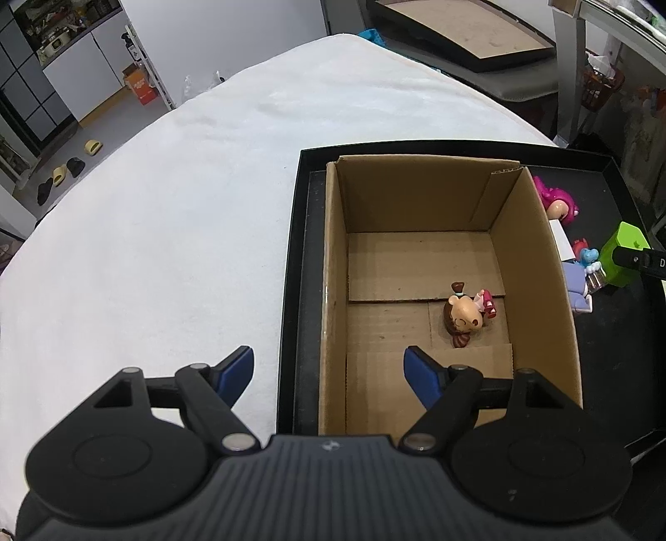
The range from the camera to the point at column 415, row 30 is 0.491 metres.
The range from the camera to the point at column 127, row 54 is 1.558 metres.
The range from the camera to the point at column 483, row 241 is 0.271 metres.
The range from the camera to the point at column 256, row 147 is 0.404 metres.
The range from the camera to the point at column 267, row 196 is 0.355 metres.
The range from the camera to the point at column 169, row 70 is 1.083 metres.
